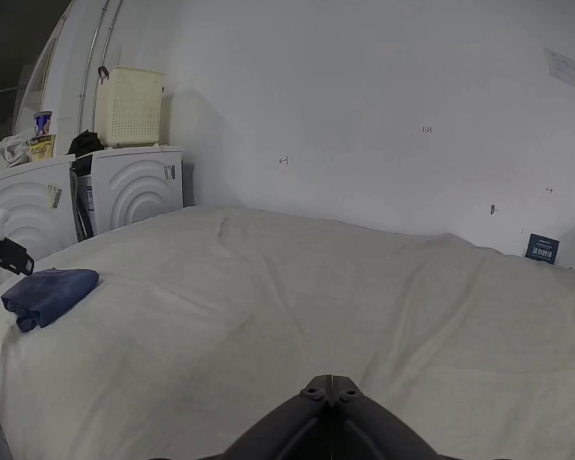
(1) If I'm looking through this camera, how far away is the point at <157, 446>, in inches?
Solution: 6 in
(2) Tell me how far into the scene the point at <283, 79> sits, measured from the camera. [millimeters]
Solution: 1124 mm
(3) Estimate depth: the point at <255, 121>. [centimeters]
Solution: 123 cm
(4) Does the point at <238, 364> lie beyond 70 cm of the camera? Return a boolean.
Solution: false
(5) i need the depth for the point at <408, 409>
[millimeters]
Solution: 199 mm
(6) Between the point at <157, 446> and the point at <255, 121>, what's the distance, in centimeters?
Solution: 132 cm
